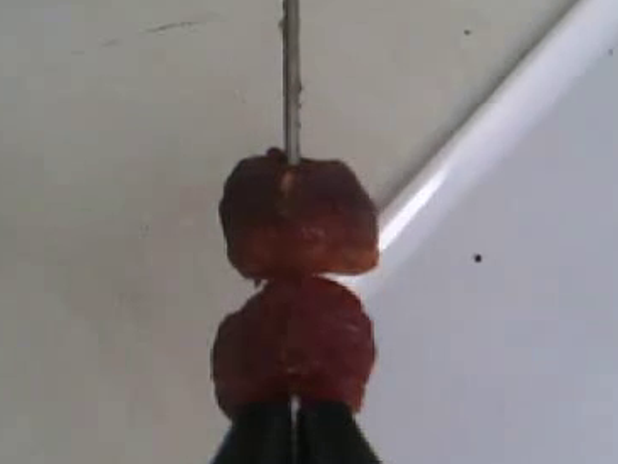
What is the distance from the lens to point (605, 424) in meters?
0.264

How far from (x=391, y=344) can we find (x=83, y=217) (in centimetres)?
22.4

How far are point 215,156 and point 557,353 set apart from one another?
0.704ft

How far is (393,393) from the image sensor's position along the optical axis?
0.308m

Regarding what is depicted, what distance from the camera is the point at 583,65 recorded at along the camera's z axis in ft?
1.098

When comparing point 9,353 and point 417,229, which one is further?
point 9,353

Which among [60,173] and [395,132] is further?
[60,173]

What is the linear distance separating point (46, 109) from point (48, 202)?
0.279ft

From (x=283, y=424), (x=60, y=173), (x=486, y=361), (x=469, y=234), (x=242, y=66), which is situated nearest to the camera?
(x=283, y=424)

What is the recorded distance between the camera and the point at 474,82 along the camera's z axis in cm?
36.3

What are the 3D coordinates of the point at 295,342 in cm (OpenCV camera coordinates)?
(-0.2, 1.5, 11.3)

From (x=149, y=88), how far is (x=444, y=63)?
0.196 meters

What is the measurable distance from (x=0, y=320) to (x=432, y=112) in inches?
10.48

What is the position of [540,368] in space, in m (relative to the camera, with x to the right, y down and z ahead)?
(0.078, 0.046, 0.284)

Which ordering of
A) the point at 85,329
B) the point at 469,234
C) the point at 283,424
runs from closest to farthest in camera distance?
the point at 283,424 → the point at 469,234 → the point at 85,329

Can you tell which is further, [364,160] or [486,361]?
[364,160]

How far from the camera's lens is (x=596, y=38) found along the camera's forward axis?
0.336 metres

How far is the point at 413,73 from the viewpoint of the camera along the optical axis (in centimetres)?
38.5

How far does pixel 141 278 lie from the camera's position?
417mm

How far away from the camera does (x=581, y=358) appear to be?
0.278 metres

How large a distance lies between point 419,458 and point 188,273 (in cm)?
15.8

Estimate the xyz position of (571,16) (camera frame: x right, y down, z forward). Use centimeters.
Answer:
(10.6, -8.7, 34.2)

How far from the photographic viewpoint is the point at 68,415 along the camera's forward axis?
39.7 centimetres
